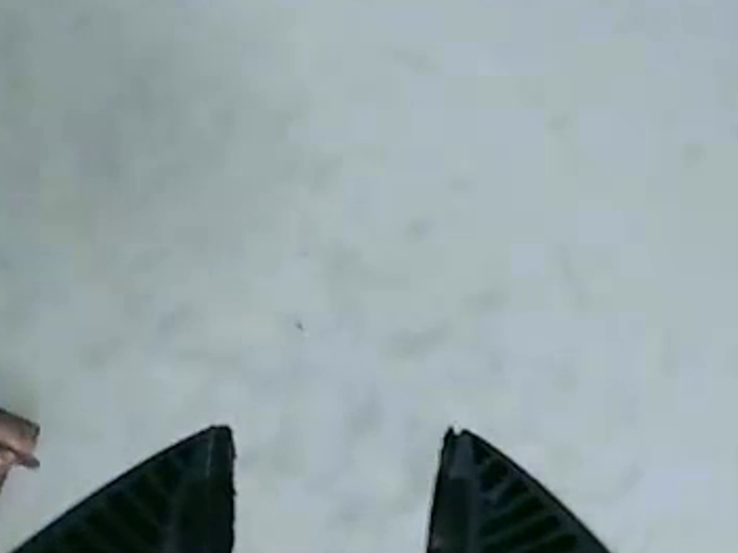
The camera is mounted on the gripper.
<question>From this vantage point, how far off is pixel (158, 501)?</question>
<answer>Roughly 11.4 cm.</answer>
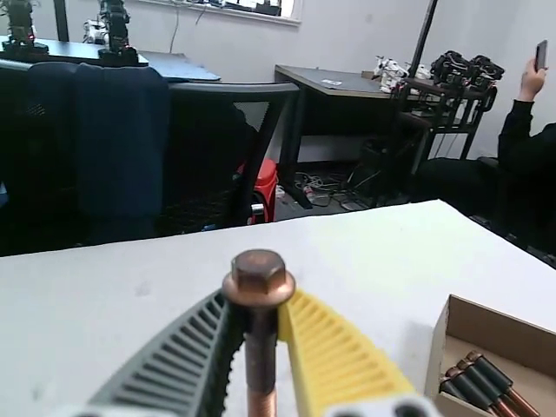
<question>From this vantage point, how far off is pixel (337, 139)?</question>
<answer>Roughly 279.2 cm.</answer>
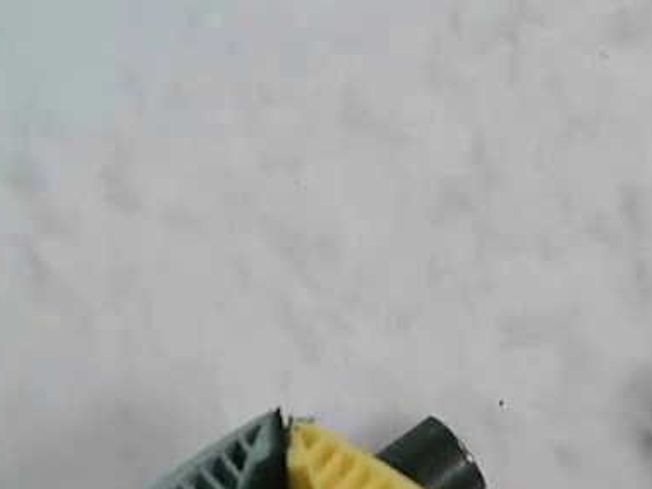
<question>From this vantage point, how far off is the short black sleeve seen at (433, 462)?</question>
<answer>Roughly 14.8 cm.</answer>
